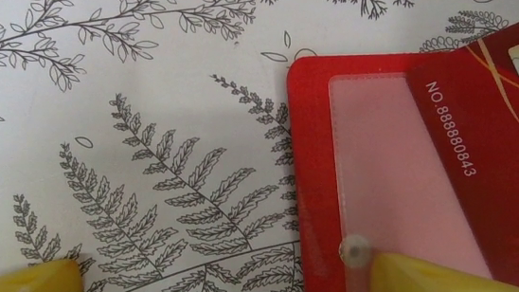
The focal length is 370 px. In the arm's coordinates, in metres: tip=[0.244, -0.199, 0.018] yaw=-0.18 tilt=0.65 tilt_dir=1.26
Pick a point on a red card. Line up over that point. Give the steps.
Red card: pixel (467, 125)
Spot straight below the gripper: (224, 272)
Error right in the image ≈ 0.062 m
Error up in the image ≈ 0.037 m
Image right, in the arm's axes = (cos(yaw), sin(yaw)) = (cos(-0.18), sin(-0.18)) = (0.984, -0.179)
Image up, in the arm's axes = (-sin(yaw), cos(yaw)) = (0.179, 0.984)
Move = error right × image right + error up × image up = 0.062 × (0.984, -0.179) + 0.037 × (0.179, 0.984) = (0.068, 0.025) m
Target = tip + move = (0.244, -0.199) + (0.068, 0.025) = (0.312, -0.174) m
Distance to move = √(0.068² + 0.025²) = 0.072 m
Lined up already (within 0.02 m)? 0.072 ≥ 0.02, so no
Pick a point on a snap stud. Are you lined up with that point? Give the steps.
Snap stud: pixel (353, 250)
Spot straight below the gripper: (224, 272)
Error right in the image ≈ 0.035 m
Error up in the image ≈ 0.005 m
Image right, in the arm's axes = (cos(yaw), sin(yaw)) = (cos(-0.18), sin(-0.18)) = (0.984, -0.179)
Image up, in the arm's axes = (-sin(yaw), cos(yaw)) = (0.179, 0.984)
Move = error right × image right + error up × image up = 0.035 × (0.984, -0.179) + 0.005 × (0.179, 0.984) = (0.035, -0.001) m
Target = tip + move = (0.244, -0.199) + (0.035, -0.001) = (0.279, -0.200) m
Distance to move = √(0.035² + (-0.001)²) = 0.035 m
Lined up (within 0.02 m)? 0.035 ≥ 0.02, so no
